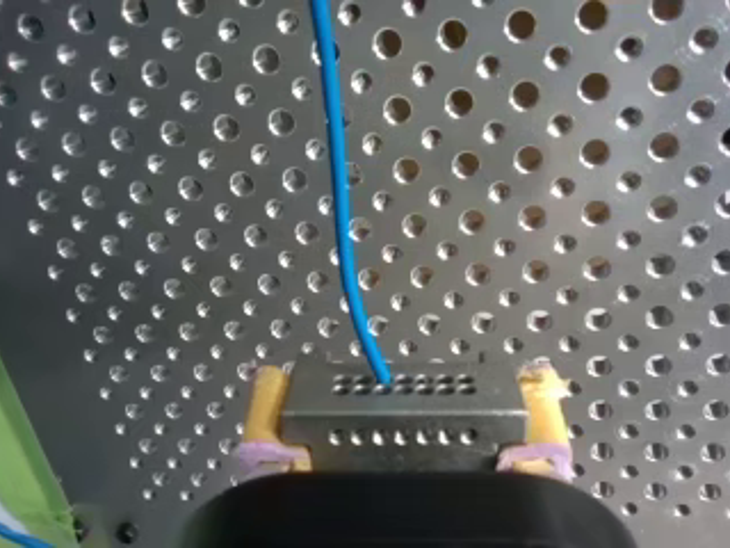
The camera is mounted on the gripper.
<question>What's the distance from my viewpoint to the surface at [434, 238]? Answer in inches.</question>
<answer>9.4in.</answer>
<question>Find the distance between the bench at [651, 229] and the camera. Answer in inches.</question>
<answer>8.6in.</answer>
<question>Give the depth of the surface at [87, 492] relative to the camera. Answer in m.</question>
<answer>0.345m.</answer>
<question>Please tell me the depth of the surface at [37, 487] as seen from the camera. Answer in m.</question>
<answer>0.352m.</answer>
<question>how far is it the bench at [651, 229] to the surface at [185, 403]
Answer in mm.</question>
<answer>202mm.</answer>
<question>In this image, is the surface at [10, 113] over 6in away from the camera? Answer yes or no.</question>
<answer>Yes.</answer>
